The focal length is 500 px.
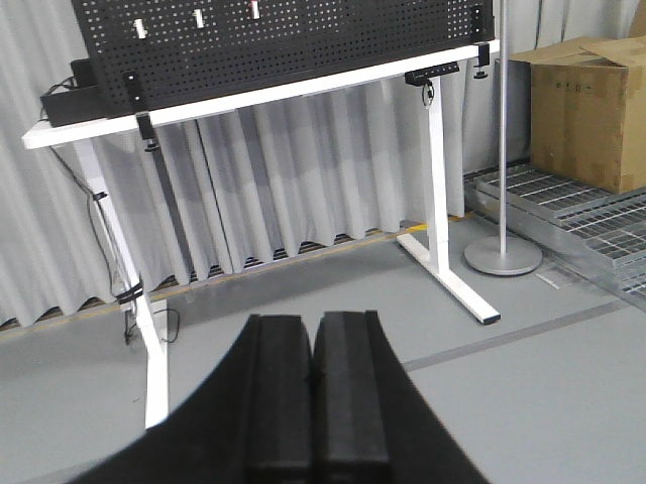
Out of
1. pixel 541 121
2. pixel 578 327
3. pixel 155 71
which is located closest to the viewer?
pixel 155 71

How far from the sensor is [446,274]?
182.1 cm

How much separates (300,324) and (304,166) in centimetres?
191.4

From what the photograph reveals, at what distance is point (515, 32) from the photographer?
7.260 ft

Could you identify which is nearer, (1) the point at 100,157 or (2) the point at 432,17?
(2) the point at 432,17

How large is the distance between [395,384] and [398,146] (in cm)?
209.9

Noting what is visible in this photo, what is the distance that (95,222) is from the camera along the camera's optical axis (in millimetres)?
1931

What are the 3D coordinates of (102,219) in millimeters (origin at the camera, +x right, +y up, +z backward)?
(-602, 0, -1428)

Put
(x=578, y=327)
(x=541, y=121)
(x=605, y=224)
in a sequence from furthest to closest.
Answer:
(x=541, y=121)
(x=605, y=224)
(x=578, y=327)

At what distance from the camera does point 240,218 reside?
2.047 meters

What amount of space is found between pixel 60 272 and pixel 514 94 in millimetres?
2092

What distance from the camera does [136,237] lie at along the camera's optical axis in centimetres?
195.9

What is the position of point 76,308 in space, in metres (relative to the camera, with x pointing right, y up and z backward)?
(-0.942, -0.353, -1.990)

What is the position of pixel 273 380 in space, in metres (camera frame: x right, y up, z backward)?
(-0.008, -0.031, -0.096)

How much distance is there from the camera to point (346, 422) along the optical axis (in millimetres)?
84

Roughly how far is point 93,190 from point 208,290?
0.770 meters

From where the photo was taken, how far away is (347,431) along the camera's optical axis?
0.082 m

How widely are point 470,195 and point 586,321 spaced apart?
849 mm

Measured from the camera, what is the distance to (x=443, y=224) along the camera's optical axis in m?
1.758

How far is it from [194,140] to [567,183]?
1469 mm

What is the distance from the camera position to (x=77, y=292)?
6.554ft
